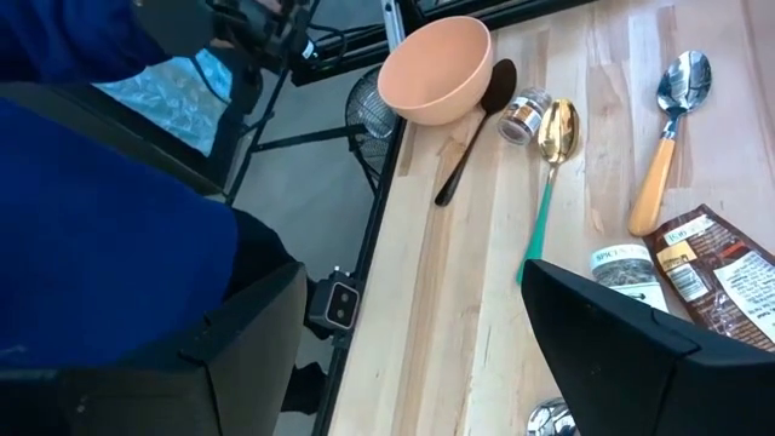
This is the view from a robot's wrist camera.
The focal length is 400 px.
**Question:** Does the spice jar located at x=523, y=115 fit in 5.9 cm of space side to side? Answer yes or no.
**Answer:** yes

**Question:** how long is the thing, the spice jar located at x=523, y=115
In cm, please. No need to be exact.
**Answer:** 6

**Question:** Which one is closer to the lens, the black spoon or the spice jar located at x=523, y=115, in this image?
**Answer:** spice jar

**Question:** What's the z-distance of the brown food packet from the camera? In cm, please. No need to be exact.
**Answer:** 28

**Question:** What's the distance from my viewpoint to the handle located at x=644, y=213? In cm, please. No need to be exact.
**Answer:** 34

